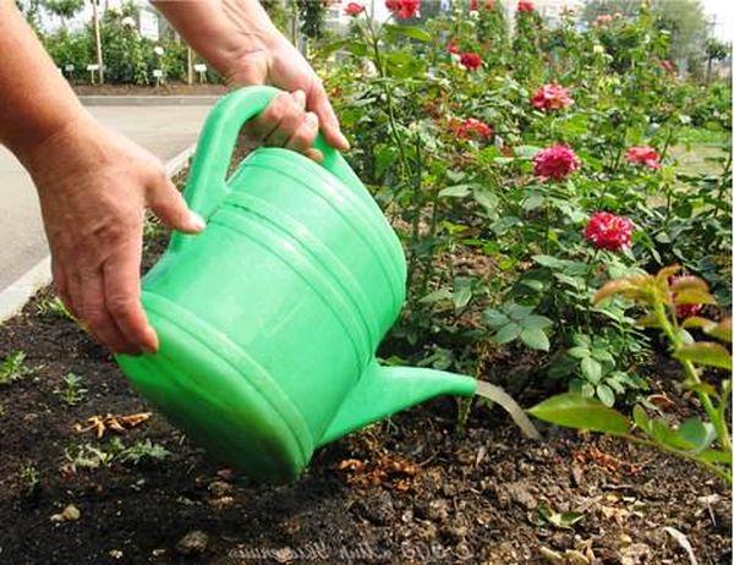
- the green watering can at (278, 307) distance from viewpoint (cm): 105
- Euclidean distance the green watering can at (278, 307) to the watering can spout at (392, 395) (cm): 18
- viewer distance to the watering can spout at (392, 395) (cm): 119
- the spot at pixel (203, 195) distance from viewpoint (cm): 108
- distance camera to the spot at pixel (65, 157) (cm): 97
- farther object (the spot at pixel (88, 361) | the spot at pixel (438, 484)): spot at pixel (88, 361)
